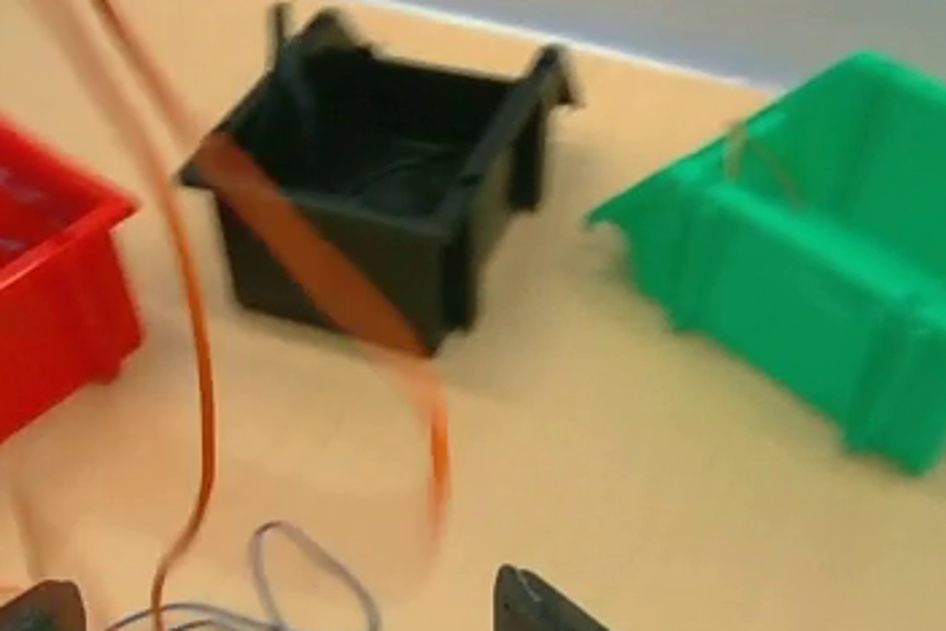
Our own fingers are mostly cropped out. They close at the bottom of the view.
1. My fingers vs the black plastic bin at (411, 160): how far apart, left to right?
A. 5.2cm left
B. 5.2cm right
B.
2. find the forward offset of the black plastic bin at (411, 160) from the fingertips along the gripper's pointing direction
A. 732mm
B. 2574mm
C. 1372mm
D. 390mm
D.
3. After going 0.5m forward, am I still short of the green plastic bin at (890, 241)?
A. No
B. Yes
A.
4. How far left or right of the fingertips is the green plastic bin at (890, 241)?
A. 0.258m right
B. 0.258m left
A.
